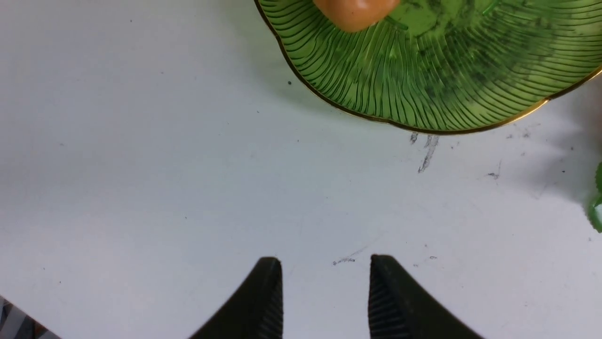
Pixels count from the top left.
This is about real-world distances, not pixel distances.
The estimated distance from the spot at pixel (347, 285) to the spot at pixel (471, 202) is 0.108 meters.
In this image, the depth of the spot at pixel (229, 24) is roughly 0.333 meters.
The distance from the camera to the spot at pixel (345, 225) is 0.319 meters.
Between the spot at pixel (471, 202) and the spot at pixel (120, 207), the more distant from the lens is the spot at pixel (120, 207).
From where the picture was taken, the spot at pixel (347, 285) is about 0.320 meters away.
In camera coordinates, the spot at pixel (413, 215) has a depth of 0.309 meters.
